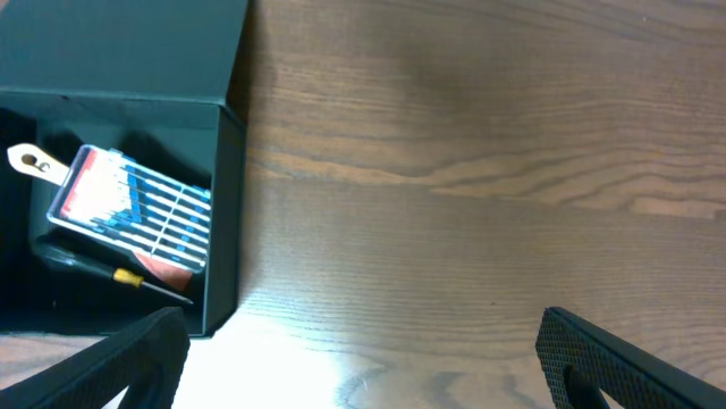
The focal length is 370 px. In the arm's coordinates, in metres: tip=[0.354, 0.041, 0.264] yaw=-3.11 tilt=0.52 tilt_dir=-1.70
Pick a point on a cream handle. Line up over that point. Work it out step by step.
Cream handle: at (31, 160)
Spot straight below the gripper: (335, 261)
Gap right in the image ≈ -0.271 m
Gap up in the image ≈ 0.091 m
Image right, in the arm's axes = (cos(yaw), sin(yaw)) = (cos(-3.11), sin(-3.11)) = (-1.000, -0.032)
Image up, in the arm's axes = (-sin(yaw), cos(yaw)) = (0.032, -1.000)
Move = gap right × image right + gap up × image up = -0.271 × (-1.000, -0.032) + 0.091 × (0.032, -1.000) = (0.274, -0.082) m
Goal = tip + move = (0.354, 0.041) + (0.274, -0.082) = (0.628, -0.041) m
Length of the move = √(0.274² + (-0.082)²) = 0.286 m
Lined up to begin with (within 0.02 m)? 0.286 ≥ 0.02, so no
